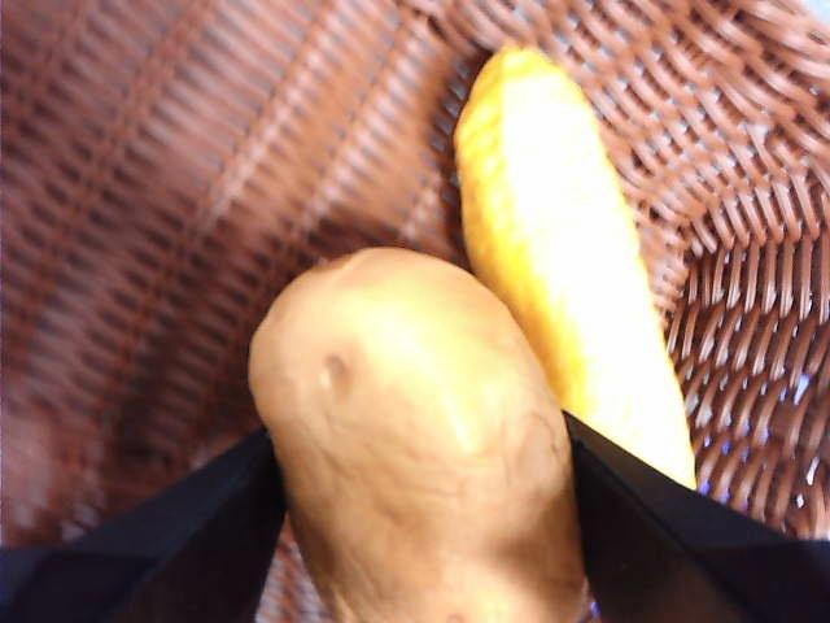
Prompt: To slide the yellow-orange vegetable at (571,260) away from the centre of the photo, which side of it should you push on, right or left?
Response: left

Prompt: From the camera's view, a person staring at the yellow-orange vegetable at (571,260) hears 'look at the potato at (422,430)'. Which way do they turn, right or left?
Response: left

